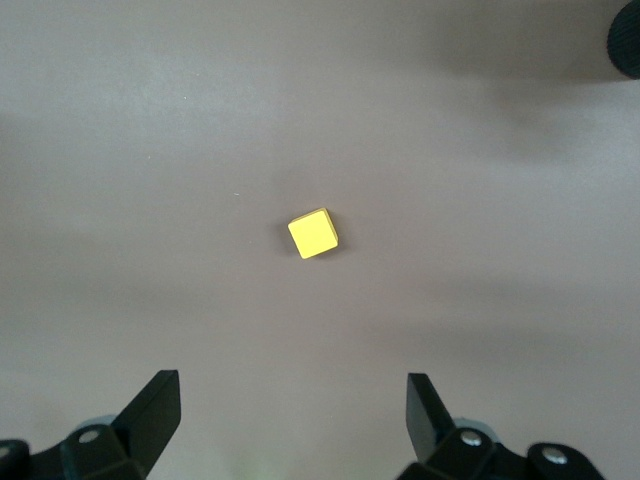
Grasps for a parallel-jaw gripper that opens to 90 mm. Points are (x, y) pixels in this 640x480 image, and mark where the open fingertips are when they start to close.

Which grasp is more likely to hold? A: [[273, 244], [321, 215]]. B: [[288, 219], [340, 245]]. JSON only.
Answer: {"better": "B", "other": "finger_hits_object"}

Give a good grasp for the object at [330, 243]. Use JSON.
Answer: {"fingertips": [[290, 241], [340, 220]]}

